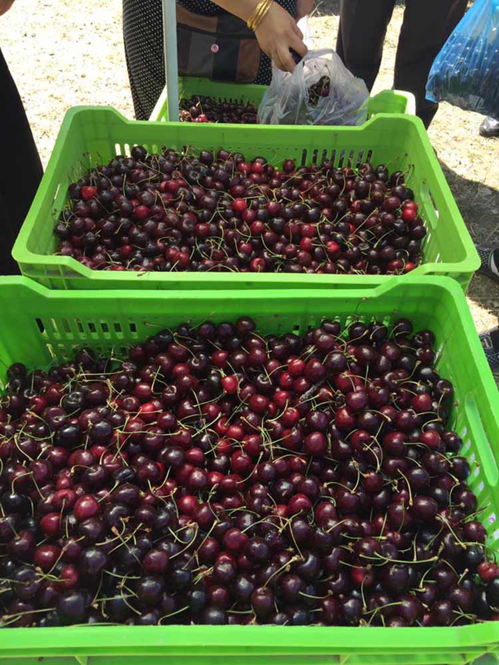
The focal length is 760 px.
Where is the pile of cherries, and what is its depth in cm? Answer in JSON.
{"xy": [241, 217], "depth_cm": 112.8}
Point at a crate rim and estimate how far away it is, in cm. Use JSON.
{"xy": [221, 278], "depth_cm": 94.7}
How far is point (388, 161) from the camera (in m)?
1.240
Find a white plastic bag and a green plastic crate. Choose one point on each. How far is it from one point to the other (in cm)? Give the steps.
White plastic bag: at (307, 104), depth ≈ 129.5 cm
Green plastic crate: at (249, 139), depth ≈ 119.3 cm
Offset in the image plane ≈ 13.1 cm
Depth offset = 129.5 − 119.3 = 10.2 cm
Straight-line distance = √(offset in the image plane² + depth offset²) = √(13.1² + 10.2²) = 16.6 cm
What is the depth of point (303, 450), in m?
0.890
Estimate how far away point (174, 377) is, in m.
0.947
